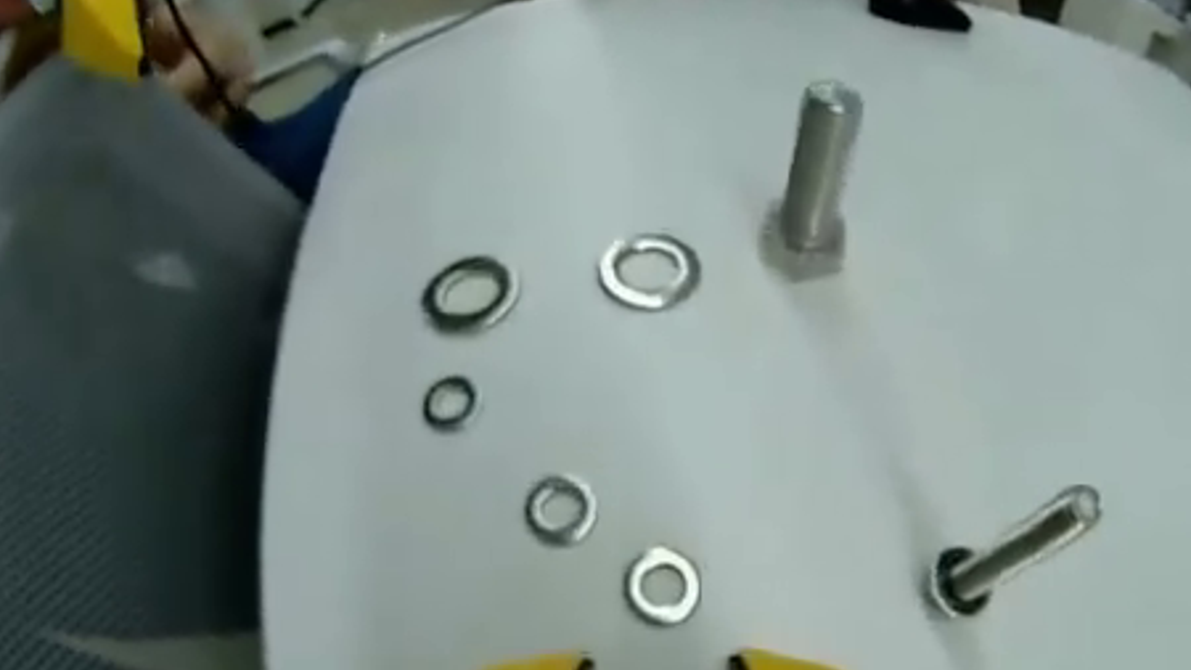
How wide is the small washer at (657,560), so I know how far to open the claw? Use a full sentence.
To fit around the small washer at (657,560), the fingers should spread 1.9cm.
